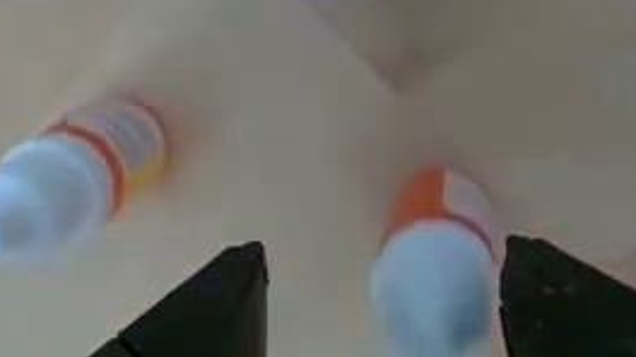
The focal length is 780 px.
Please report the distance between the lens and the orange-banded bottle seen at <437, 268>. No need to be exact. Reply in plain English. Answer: From where the picture was taken, the orange-banded bottle seen at <437, 268> is about 112 millimeters away.
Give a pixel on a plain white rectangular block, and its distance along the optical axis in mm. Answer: I can't tell, because I don't see any plain white rectangular block.
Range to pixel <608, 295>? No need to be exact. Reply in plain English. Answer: Measured from the camera, pixel <608, 295> is 86 millimeters away.
